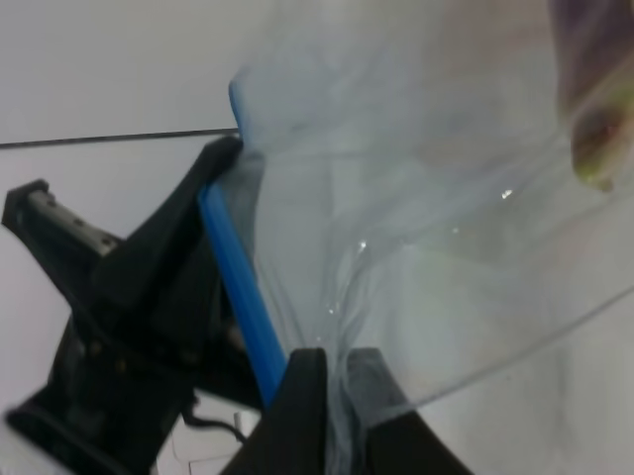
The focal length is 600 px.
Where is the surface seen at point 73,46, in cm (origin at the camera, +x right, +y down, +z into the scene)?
(-26.5, -20.8, 65.7)

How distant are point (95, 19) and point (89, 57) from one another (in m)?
0.049

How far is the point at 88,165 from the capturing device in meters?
0.744

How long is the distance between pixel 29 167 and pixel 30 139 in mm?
38

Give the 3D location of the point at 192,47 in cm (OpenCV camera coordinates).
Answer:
(-13.4, -20.3, 64.4)

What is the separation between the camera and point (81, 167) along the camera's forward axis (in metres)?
0.743

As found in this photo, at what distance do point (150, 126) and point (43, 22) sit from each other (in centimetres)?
15.4

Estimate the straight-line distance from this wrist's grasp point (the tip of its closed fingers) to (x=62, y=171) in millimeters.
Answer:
704

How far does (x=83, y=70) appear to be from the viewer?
2.227 feet

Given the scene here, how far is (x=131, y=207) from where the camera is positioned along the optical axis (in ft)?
2.482

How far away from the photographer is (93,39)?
2.135 feet

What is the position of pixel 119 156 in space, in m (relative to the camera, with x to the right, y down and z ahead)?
(-0.245, -0.100, 0.746)

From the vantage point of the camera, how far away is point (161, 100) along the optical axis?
2.296 ft

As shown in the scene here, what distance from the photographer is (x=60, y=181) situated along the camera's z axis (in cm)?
74.0

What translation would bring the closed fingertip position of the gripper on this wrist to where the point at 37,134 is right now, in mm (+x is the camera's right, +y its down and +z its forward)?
(-344, -156, 618)

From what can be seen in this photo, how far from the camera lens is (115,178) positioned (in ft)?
2.459

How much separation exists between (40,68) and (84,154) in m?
0.111

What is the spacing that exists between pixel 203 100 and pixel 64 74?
0.155 meters

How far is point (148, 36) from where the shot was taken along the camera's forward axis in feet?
2.109

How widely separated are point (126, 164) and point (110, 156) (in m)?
0.021
